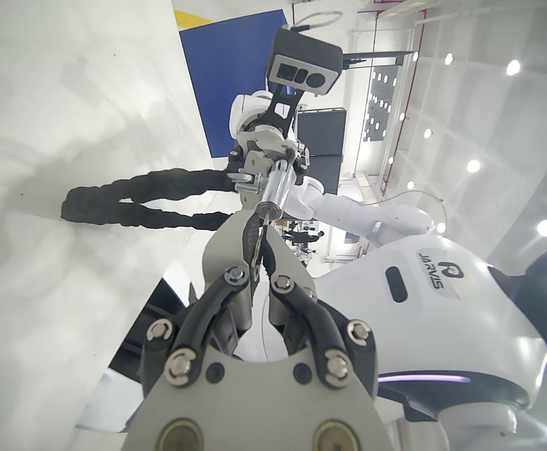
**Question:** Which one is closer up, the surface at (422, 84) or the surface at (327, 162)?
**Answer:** The surface at (327, 162)

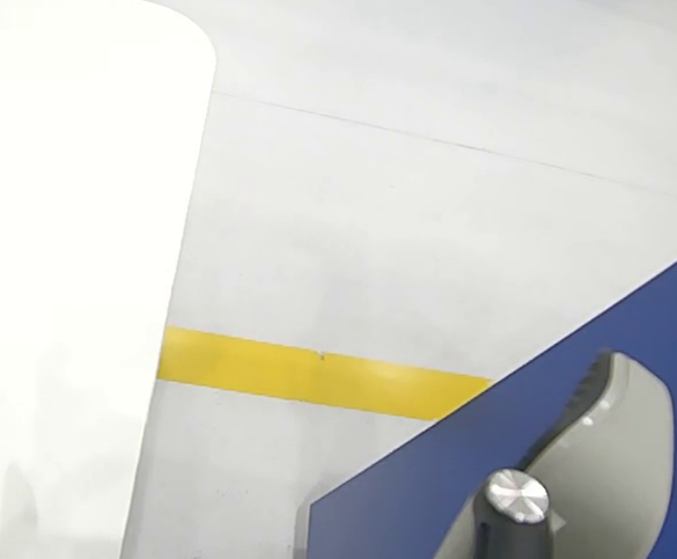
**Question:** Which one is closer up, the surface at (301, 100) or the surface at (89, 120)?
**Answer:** The surface at (89, 120)

